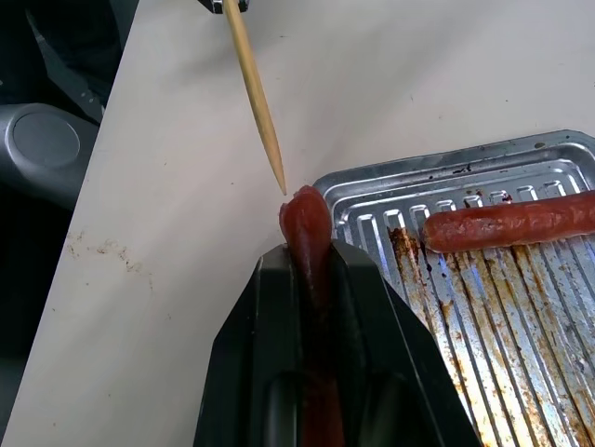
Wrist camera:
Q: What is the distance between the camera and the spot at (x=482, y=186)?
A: About 6.7 in.
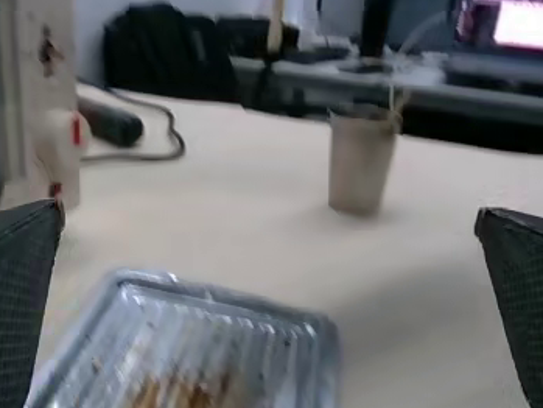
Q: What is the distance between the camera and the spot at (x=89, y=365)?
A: About 11.9 in.
